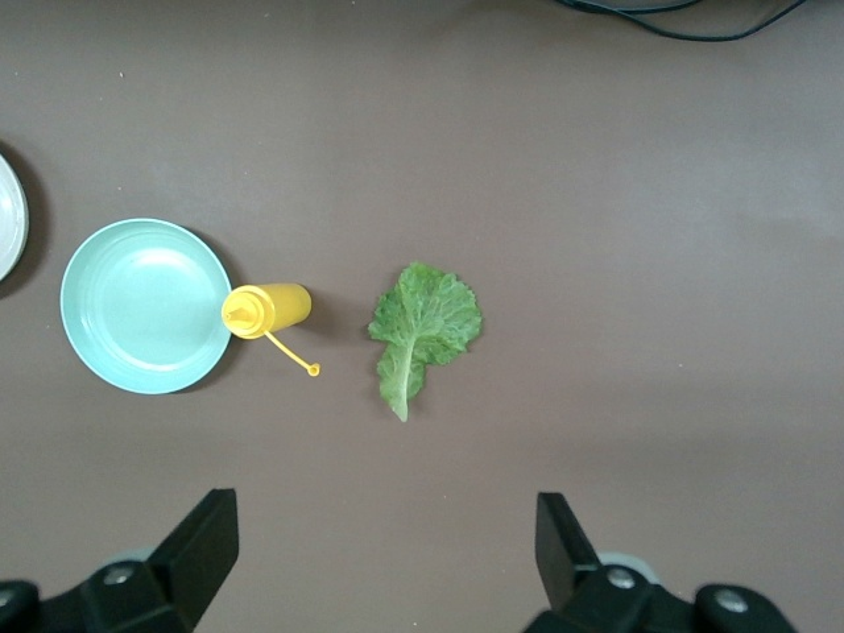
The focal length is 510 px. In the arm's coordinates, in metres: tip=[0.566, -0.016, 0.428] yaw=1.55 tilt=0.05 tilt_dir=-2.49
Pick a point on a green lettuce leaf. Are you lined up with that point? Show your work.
Green lettuce leaf: at (422, 323)
Spot straight below the gripper: (425, 344)
Offset right in the image ≈ -0.002 m
Offset up in the image ≈ 0.025 m
Image right, in the arm's axes = (cos(yaw), sin(yaw)) = (cos(1.55), sin(1.55)) = (0.021, 1.000)
Image up, in the arm's axes = (-sin(yaw), cos(yaw)) = (-1.000, 0.021)
Move = offset right * image right + offset up * image up = -0.002 * (0.021, 1.000) + 0.025 * (-1.000, 0.021) = (-0.025, -0.001) m
New position = tip + move = (0.566, -0.016) + (-0.025, -0.001) = (0.541, -0.017) m
Distance to move = sqrt((-0.025)^2 + (-0.001)^2) = 0.025 m
Lined up (within 0.02 m)? 0.025 >= 0.02, so no
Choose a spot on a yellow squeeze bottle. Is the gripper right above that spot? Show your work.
Yellow squeeze bottle: at (271, 310)
Spot straight below the gripper: (425, 344)
Offset right in the image ≈ -0.133 m
Offset up in the image ≈ 0.048 m
Image right, in the arm's axes = (cos(yaw), sin(yaw)) = (cos(1.55), sin(1.55)) = (0.021, 1.000)
Image up, in the arm's axes = (-sin(yaw), cos(yaw)) = (-1.000, 0.021)
Move = offset right * image right + offset up * image up = -0.133 * (0.021, 1.000) + 0.048 * (-1.000, 0.021) = (-0.051, -0.132) m
New position = tip + move = (0.566, -0.016) + (-0.051, -0.132) = (0.515, -0.148) m
Distance to move = sqrt((-0.051)^2 + (-0.132)^2) = 0.142 m
Lined up (within 0.02 m)? 0.142 >= 0.02, so no
